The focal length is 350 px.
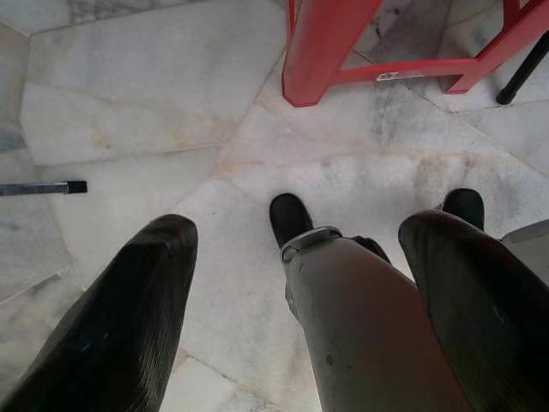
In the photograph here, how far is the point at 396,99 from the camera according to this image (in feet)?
2.08

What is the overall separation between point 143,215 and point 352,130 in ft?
1.36

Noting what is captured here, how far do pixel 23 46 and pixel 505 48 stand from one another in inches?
30.83

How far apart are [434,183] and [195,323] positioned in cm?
51.3

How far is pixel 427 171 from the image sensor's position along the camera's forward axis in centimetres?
64.4

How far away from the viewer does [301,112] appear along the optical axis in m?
0.64

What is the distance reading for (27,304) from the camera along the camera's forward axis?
2.137 feet

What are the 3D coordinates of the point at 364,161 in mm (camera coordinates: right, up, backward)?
(158, 80, -643)

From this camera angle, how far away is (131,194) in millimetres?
643

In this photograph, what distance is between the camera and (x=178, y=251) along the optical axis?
0.08 metres

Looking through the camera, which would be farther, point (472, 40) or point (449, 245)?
point (472, 40)

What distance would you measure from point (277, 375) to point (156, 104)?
0.55 meters

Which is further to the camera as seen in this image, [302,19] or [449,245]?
[302,19]

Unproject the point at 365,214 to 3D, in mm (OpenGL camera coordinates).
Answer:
(161, -16, -651)

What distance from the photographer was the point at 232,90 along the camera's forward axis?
0.63 meters

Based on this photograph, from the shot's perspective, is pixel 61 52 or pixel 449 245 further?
pixel 61 52

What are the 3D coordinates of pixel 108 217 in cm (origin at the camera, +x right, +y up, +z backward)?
(-31.3, -2.3, -64.5)

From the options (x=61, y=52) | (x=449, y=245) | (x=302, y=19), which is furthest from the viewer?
(x=61, y=52)

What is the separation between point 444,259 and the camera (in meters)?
0.08

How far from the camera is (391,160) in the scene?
0.64 m

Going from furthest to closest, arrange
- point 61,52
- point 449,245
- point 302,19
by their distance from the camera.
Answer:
point 61,52, point 302,19, point 449,245

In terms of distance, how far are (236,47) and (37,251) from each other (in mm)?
523

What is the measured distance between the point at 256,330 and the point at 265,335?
0.02 meters
